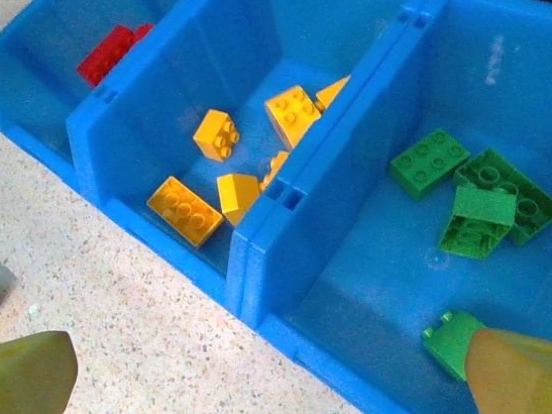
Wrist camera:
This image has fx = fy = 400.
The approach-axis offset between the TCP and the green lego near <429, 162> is 21 cm.
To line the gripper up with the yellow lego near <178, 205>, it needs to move 7 cm left.
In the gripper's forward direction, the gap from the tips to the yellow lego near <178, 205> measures 22 cm.
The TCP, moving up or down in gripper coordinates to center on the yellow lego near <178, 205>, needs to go 7 cm down.
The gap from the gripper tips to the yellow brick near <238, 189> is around 22 cm.
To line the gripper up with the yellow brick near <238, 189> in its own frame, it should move 2 cm left and 5 cm down.
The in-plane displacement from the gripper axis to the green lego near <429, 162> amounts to 12 cm right and 3 cm down.
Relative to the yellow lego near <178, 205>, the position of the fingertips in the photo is lower.
